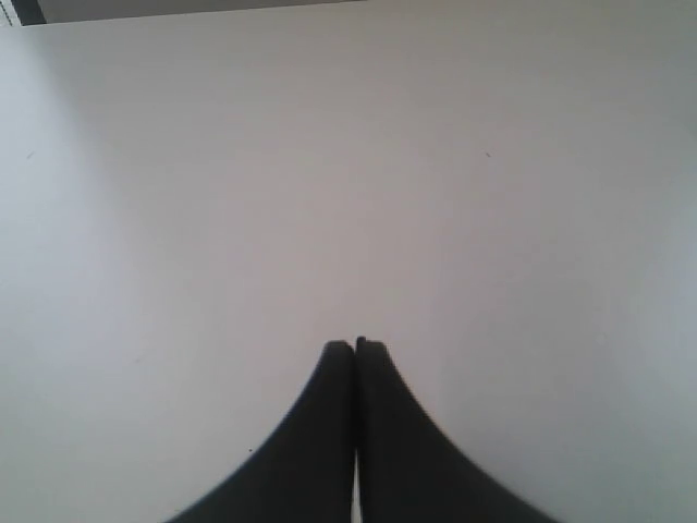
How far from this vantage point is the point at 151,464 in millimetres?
237

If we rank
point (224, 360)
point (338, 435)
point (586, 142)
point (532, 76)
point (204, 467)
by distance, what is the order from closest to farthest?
point (338, 435) → point (204, 467) → point (224, 360) → point (586, 142) → point (532, 76)

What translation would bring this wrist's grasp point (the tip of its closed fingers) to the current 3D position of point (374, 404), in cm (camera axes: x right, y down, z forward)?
(0.3, -0.4, -3.1)

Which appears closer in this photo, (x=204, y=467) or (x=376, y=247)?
(x=204, y=467)

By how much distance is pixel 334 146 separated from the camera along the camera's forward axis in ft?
1.401

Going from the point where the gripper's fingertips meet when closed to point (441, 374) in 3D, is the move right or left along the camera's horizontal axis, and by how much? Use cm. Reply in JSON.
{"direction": "right", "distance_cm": 4.5}

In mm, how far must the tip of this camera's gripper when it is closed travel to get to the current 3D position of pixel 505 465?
143

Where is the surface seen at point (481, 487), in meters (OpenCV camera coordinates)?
(0.017, 0.031, 0.067)

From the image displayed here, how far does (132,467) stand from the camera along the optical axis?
0.236 metres

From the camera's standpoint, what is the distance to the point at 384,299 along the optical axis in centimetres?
30.4

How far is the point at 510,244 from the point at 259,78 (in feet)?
1.008

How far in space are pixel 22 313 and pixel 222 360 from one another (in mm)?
126

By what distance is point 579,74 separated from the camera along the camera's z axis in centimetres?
49.1

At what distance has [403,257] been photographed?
1.078 feet

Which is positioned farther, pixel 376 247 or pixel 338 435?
pixel 376 247

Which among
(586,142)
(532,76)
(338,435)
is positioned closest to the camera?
(338,435)

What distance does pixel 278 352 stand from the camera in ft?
0.916

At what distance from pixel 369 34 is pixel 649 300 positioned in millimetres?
412

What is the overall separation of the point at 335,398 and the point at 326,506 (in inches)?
1.13

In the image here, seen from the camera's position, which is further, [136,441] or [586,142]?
[586,142]

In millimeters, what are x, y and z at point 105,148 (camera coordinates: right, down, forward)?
(-197, -72, 440)

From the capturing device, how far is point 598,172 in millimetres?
384

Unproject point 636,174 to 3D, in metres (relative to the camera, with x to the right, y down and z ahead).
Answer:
(0.204, -0.044, 0.380)

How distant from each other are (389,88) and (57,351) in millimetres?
343

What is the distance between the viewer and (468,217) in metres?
0.355

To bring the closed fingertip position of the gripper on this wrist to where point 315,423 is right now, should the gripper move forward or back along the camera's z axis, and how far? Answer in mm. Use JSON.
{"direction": "back", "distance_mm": 37}

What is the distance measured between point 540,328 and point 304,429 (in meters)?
0.230
